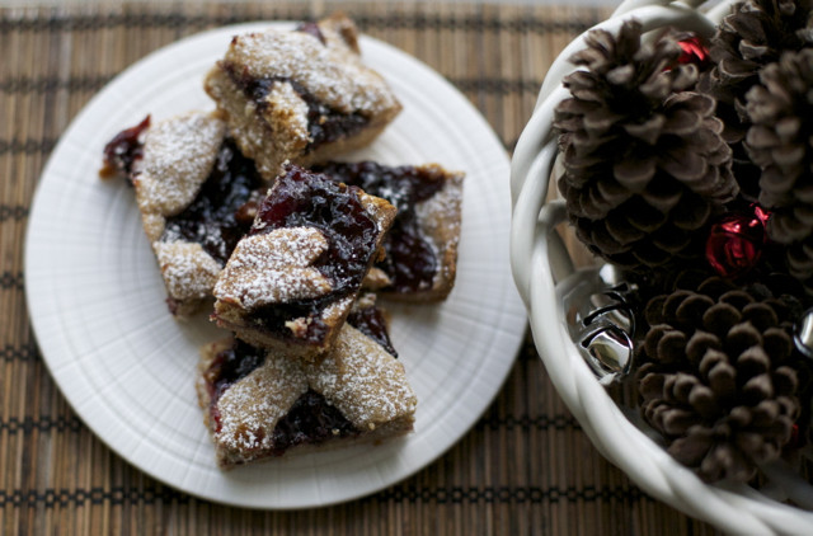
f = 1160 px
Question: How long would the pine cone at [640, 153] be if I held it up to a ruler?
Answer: approx. 8.2 centimetres

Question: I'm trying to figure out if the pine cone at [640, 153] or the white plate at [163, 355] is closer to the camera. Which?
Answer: the pine cone

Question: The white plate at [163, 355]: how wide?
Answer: approx. 21.1 centimetres

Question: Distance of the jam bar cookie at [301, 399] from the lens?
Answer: approx. 47.7 centimetres

